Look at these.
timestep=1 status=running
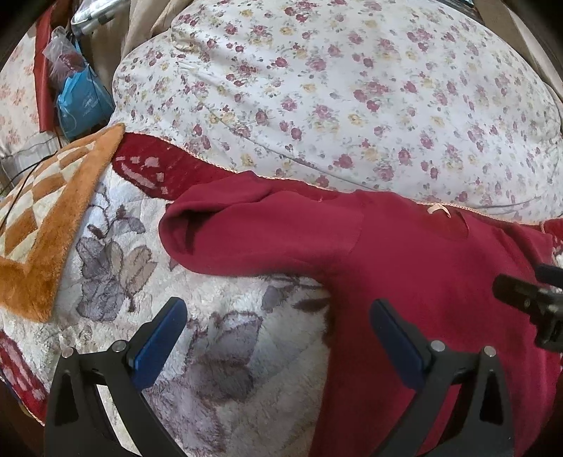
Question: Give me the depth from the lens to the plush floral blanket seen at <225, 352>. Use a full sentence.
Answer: From the lens, the plush floral blanket seen at <225, 352> is about 14.0 centimeters away.

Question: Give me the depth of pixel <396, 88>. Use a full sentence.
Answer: In this image, the depth of pixel <396, 88> is roughly 28.6 centimeters.

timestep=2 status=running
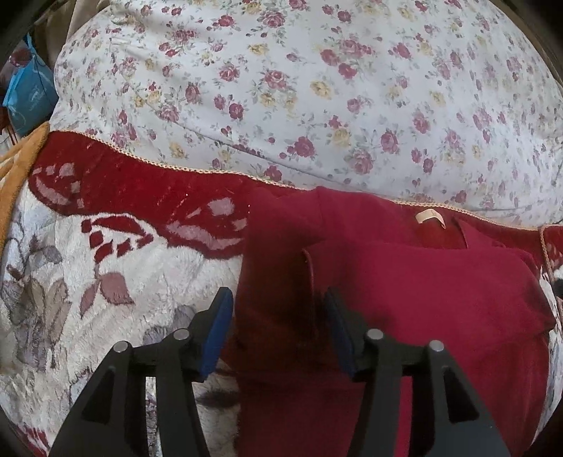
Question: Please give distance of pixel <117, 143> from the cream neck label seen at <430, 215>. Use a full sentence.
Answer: A straight line from pixel <117, 143> to the cream neck label seen at <430, 215> would be 47.7 centimeters long.

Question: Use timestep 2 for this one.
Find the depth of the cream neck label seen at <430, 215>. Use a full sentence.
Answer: From the lens, the cream neck label seen at <430, 215> is about 22.7 centimeters away.

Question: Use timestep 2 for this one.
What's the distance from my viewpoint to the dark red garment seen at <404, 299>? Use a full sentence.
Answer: The dark red garment seen at <404, 299> has a depth from the camera of 12.0 centimeters.

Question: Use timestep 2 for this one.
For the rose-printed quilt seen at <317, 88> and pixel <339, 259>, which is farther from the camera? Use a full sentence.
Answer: When the rose-printed quilt seen at <317, 88> and pixel <339, 259> are compared by camera distance, the farther is the rose-printed quilt seen at <317, 88>.

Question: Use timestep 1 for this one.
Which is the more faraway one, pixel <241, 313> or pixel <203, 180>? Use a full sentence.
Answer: Ranking pixel <241, 313> and pixel <203, 180> by depth, the farther comes out as pixel <203, 180>.

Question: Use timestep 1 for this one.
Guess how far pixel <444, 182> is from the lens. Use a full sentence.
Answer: The depth at pixel <444, 182> is 31.5 centimeters.

